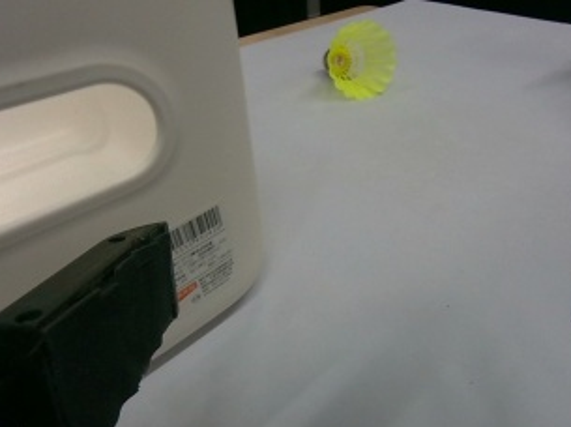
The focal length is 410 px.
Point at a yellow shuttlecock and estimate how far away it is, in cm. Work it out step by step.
Location: (360, 57)
Edges: (345, 26), (378, 93)
Span in pixels = √((378 − 345)² + (93 − 26)²) = 75 px
Physical span ≈ 6.5 cm
Distance = focal length × physical span ÷ span in pixels = 410 × 6.5 ÷ 75 = 35.5 cm
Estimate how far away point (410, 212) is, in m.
0.239
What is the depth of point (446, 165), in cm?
27.8
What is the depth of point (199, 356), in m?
0.169
